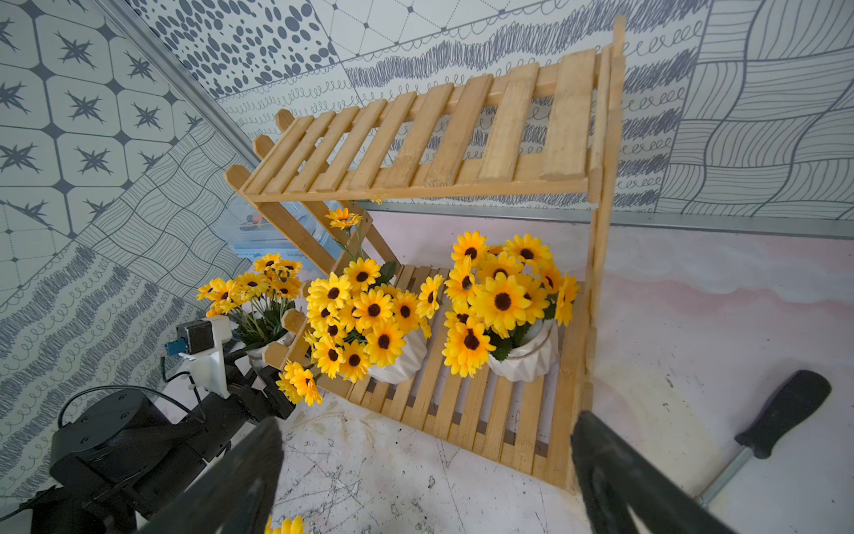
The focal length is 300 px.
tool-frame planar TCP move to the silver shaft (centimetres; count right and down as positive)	+27.7, +16.1
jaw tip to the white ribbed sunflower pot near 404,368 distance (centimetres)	28.1
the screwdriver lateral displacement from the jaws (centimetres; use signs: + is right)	+29.8
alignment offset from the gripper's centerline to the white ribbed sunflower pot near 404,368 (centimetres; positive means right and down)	-2.4, +18.4
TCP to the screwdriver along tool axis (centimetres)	11.1
